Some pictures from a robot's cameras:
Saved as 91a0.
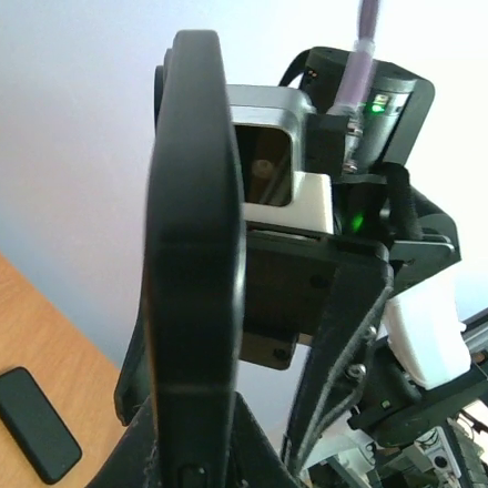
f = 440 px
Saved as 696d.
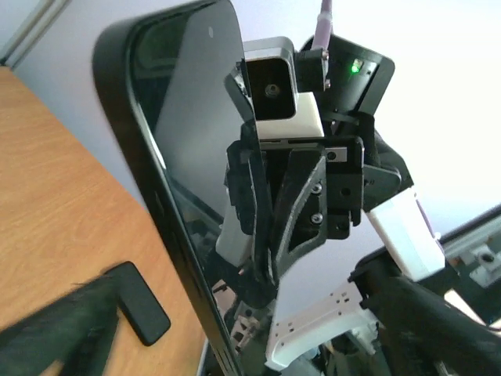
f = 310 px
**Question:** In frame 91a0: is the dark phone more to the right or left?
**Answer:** Left

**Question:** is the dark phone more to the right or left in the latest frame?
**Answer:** Left

